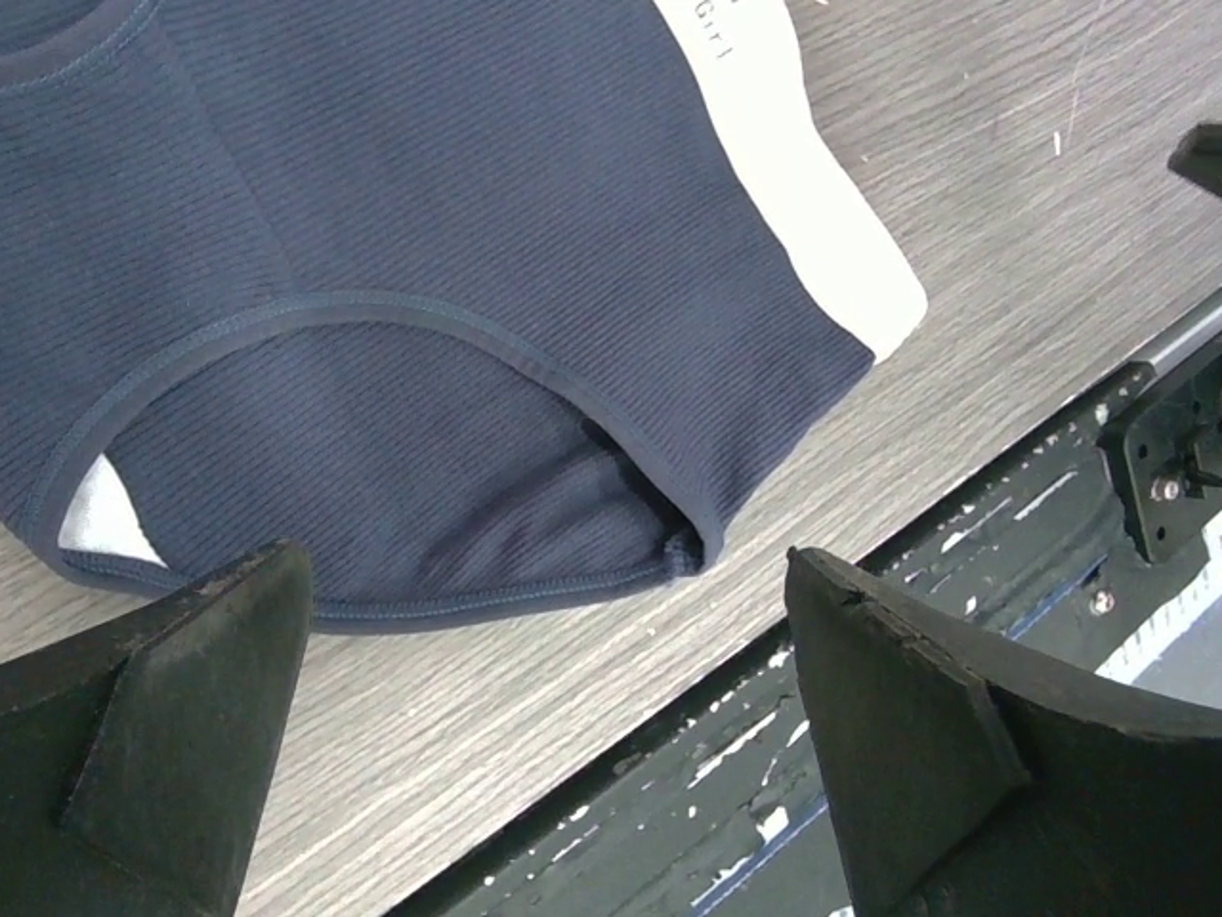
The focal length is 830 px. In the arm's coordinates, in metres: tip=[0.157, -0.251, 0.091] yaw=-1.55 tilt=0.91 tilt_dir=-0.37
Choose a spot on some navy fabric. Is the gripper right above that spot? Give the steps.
Navy fabric: at (331, 256)
Going straight down, the gripper lands at: (423, 516)
Error right in the picture ≈ -0.024 m
Error up in the picture ≈ 0.065 m
Picture right, in the arm's axes = (cos(yaw), sin(yaw)) = (cos(-1.55), sin(-1.55)) = (0.021, -1.000)
Picture up, in the arm's axes = (-sin(yaw), cos(yaw)) = (1.000, 0.021)
Move = error right × picture right + error up × picture up = -0.024 × (0.021, -1.000) + 0.065 × (1.000, 0.021) = (0.064, 0.025) m
Target = tip + move = (0.157, -0.251) + (0.064, 0.025) = (0.221, -0.226) m
Distance to move = √(0.064² + 0.025²) = 0.069 m
Lined up (within 0.02 m)? 0.069 ≥ 0.02, so no
